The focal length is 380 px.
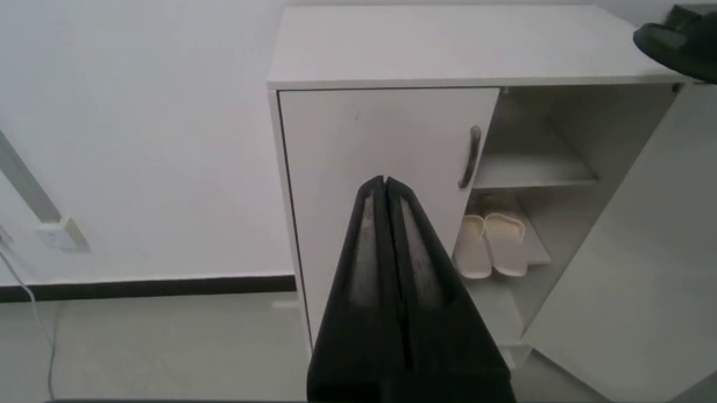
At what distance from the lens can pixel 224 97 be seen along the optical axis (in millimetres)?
753

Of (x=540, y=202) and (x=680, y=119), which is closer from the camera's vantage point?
(x=680, y=119)

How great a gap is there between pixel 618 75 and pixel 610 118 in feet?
0.710

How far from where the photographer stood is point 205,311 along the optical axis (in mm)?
1134

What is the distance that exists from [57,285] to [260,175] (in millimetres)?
757

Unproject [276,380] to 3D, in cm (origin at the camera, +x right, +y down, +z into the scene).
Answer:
(-21.9, 47.5, 100.7)

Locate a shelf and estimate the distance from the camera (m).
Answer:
[539,168], 0.707 m

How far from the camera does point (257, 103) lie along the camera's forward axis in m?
0.764

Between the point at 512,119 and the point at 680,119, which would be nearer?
the point at 680,119

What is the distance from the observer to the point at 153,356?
3.408 ft

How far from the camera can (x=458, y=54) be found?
487mm

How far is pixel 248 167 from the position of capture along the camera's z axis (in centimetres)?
87.0

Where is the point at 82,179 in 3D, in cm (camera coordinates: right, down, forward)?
(-63.3, -4.9, 86.4)

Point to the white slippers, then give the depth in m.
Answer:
(491, 244), 0.844 m

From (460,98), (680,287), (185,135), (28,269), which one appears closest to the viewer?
(460,98)

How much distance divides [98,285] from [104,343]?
166mm

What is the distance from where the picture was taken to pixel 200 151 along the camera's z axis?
32.81 inches

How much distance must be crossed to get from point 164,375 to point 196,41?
2.784ft

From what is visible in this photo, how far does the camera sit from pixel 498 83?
446 mm
